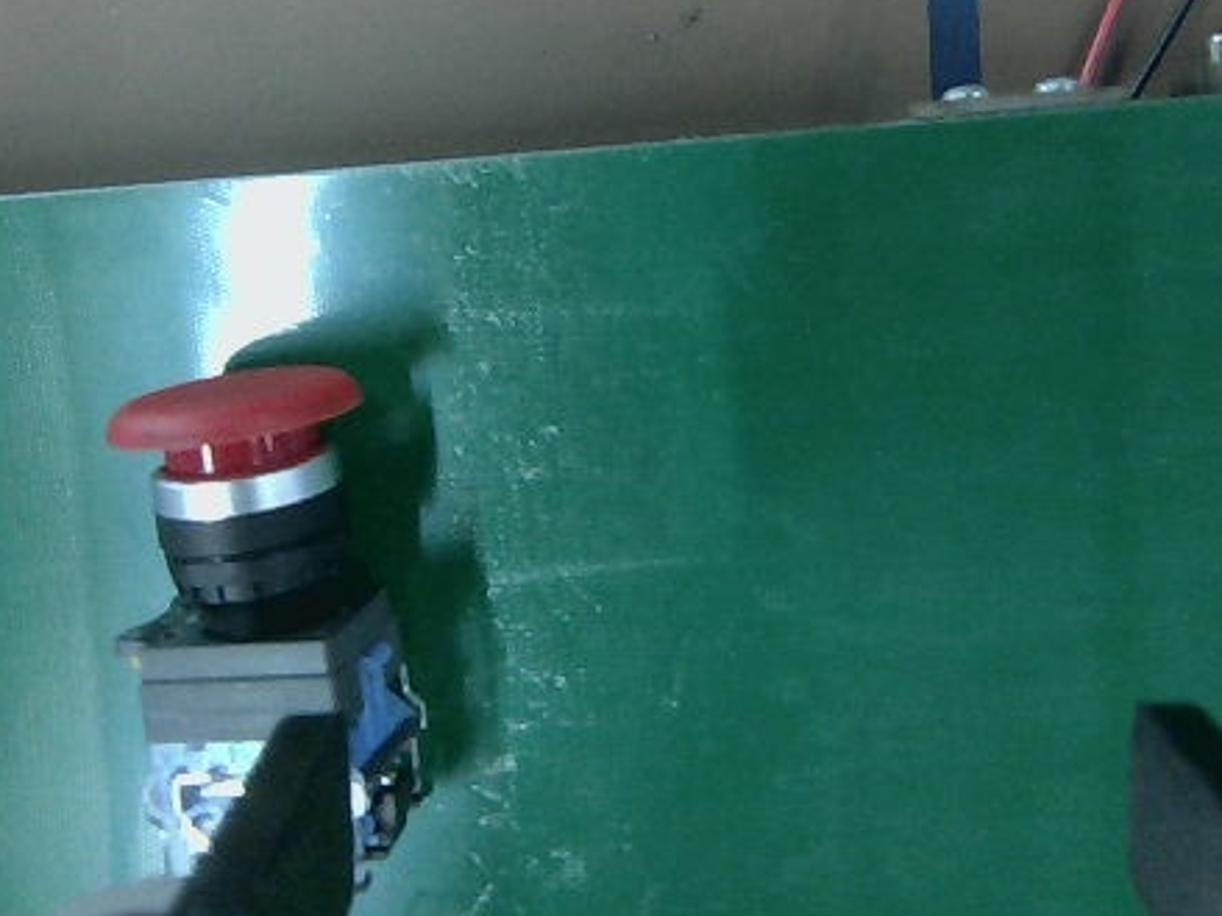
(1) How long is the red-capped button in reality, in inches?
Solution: 1.5 in
